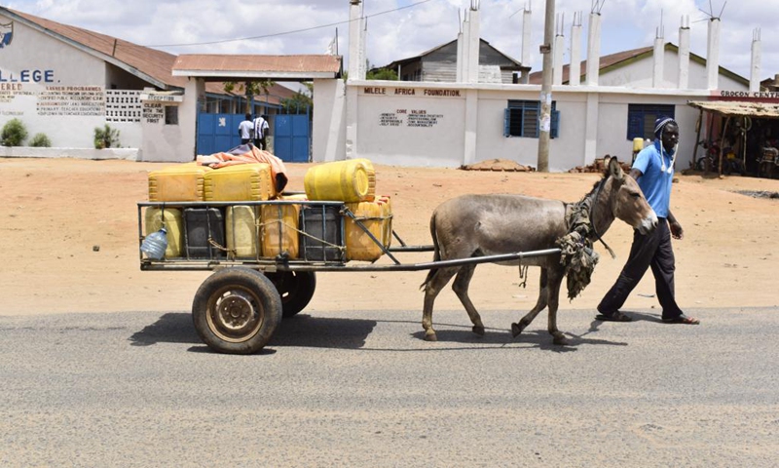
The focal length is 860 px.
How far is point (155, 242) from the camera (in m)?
7.168
